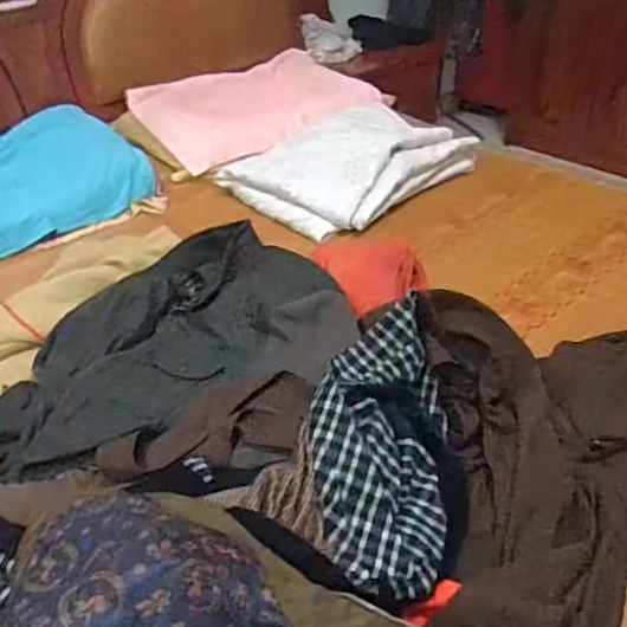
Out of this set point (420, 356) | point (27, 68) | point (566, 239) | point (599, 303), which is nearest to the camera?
point (420, 356)

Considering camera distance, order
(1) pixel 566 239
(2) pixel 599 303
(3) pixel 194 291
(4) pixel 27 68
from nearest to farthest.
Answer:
(3) pixel 194 291
(2) pixel 599 303
(1) pixel 566 239
(4) pixel 27 68

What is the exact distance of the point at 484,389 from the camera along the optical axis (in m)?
0.833

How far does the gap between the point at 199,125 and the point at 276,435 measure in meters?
1.115

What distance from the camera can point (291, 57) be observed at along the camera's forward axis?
1.985 meters

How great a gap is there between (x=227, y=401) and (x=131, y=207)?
2.678 feet

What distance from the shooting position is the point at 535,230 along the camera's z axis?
1.406 metres

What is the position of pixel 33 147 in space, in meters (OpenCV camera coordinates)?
(-0.626, -0.372, 1.497)

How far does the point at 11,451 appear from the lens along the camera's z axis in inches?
32.93

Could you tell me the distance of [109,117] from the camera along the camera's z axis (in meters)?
1.859

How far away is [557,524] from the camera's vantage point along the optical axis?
73.5 cm

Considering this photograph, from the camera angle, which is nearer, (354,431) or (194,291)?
(354,431)

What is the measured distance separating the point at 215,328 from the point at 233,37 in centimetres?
132.3

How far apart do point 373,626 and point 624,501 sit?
1.441 ft

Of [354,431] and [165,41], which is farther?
[165,41]

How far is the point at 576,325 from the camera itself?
1.139 m

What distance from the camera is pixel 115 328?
967 millimetres

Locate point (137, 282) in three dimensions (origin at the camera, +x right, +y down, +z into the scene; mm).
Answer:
(-276, -49, 1049)

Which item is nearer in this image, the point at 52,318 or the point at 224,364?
the point at 224,364

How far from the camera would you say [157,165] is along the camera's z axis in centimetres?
163.4

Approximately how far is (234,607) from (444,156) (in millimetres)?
1226

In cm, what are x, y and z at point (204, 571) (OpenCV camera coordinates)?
(-7.3, 17.2, 44.6)

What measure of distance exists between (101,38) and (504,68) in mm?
1512
